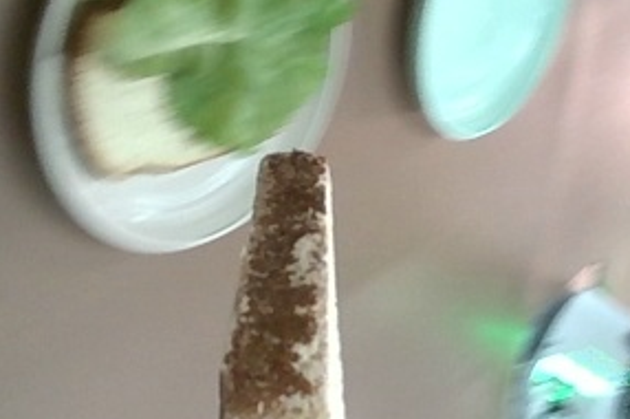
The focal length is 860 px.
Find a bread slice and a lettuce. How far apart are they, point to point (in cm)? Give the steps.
Bread slice: at (126, 129), depth: about 43.2 cm
Lettuce: at (230, 18), depth: about 42.0 cm
Offset across the image: about 7.5 cm
Depth offset = 43.2 - 42.0 = 1.2 cm
Straight-line distance = sqrt(offset across the image^2 + depth offset^2) = sqrt(7.5^2 + 1.2^2) = 7.6 cm
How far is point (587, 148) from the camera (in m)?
0.960
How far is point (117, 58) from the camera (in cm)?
40.1
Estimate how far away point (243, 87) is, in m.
0.446
